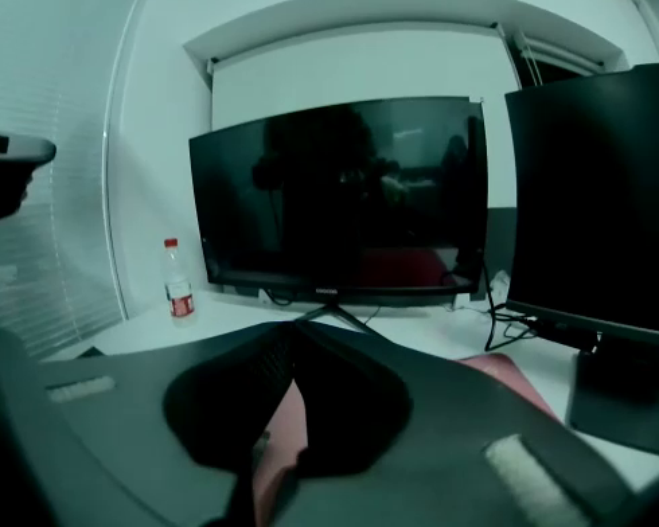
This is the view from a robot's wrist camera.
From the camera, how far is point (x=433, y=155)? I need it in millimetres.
299 mm
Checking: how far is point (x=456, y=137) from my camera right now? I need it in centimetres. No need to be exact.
28 cm
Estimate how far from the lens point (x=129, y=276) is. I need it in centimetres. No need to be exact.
43 cm
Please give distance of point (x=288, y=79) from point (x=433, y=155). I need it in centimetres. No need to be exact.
63 cm
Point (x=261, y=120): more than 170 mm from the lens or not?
Yes
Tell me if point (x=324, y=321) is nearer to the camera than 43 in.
Yes
